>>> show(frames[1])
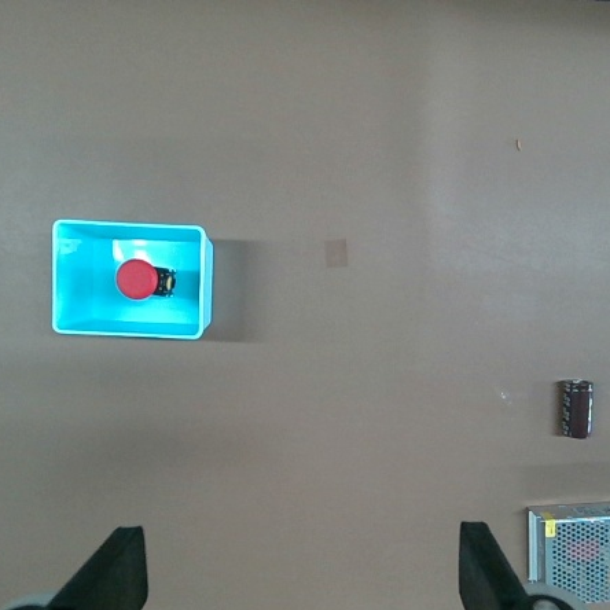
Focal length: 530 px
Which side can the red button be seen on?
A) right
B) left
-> B
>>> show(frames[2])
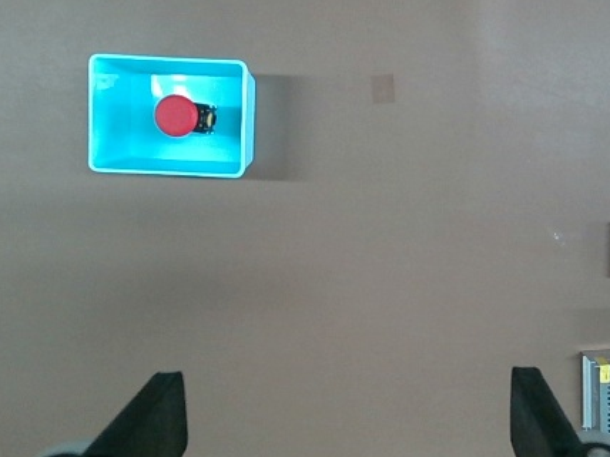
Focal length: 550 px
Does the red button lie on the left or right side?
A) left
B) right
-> A
